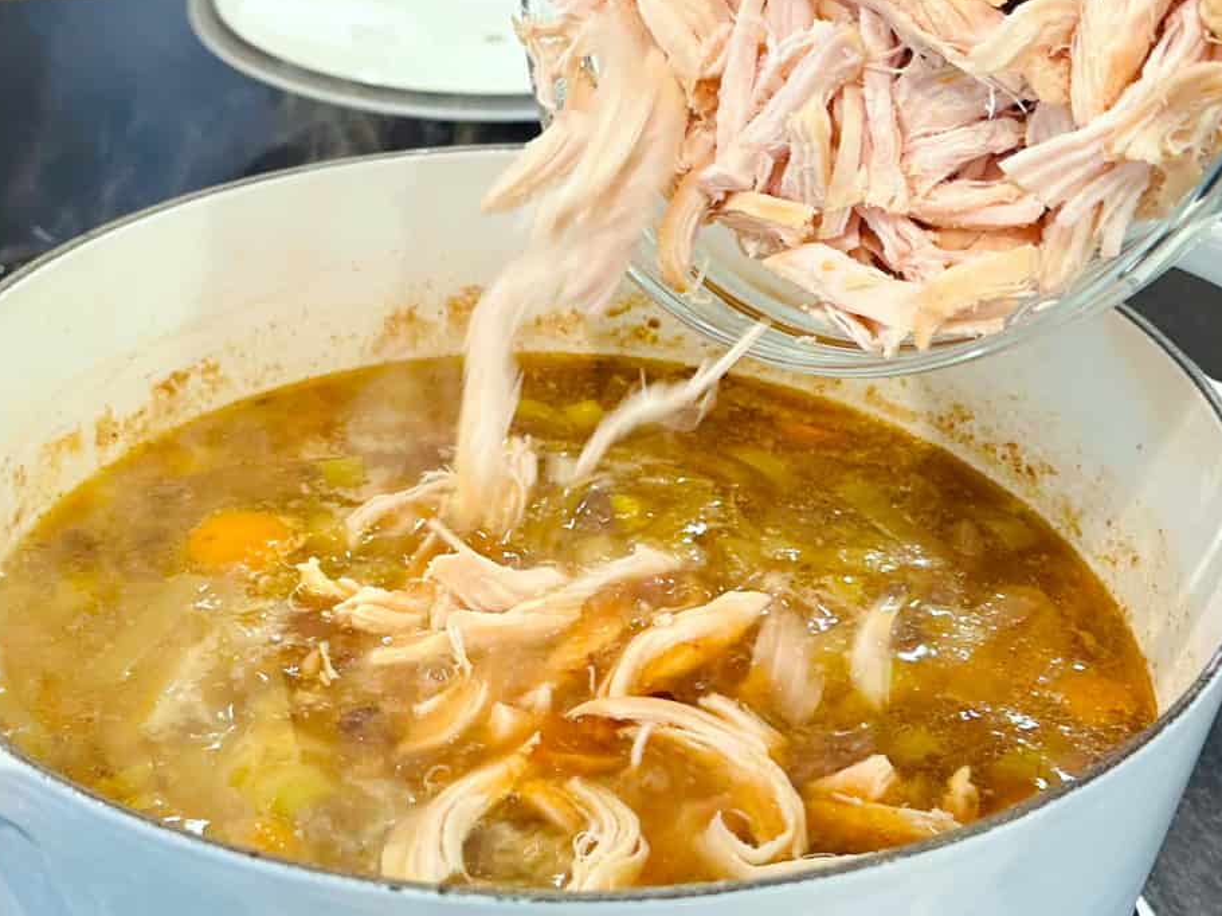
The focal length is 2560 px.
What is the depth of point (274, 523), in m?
0.58
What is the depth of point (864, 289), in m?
0.49
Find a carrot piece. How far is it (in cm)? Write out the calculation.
Location: (239, 539)
Edges: (185, 544), (296, 533)
Size in pixels = sqrt((296 - 185)**2 + (544 - 533)**2) = 112 px
Actual size ~ 2.5 cm
Distance from the camera = focal length * actual size / size in pixels = 2560 * 2.5 / 112 = 57.1 cm
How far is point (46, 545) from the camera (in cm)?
57.1
